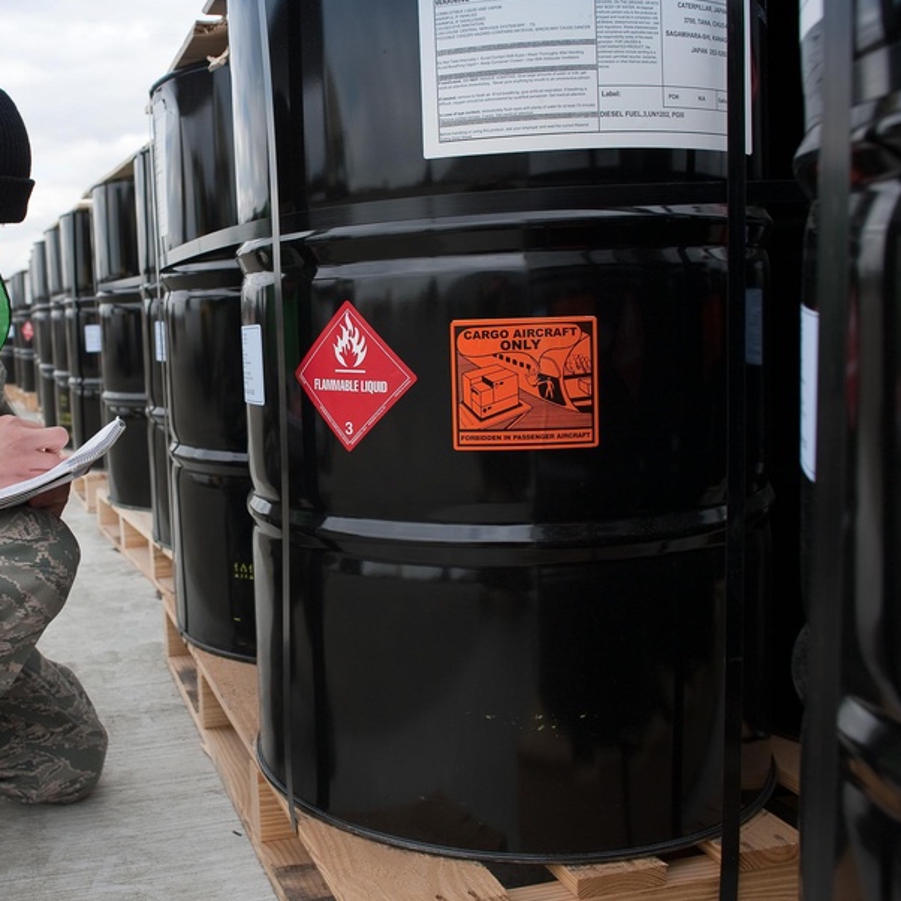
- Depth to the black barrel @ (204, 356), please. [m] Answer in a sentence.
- The camera is separated from the black barrel @ (204, 356) by 2.14 meters.
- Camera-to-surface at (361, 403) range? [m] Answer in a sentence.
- The z-distance from the camera to the surface at (361, 403) is 1.41 meters.
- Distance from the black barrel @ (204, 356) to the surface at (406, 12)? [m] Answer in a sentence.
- The straight-line distance between the surface at (406, 12) and the black barrel @ (204, 356) is 0.88 meters.
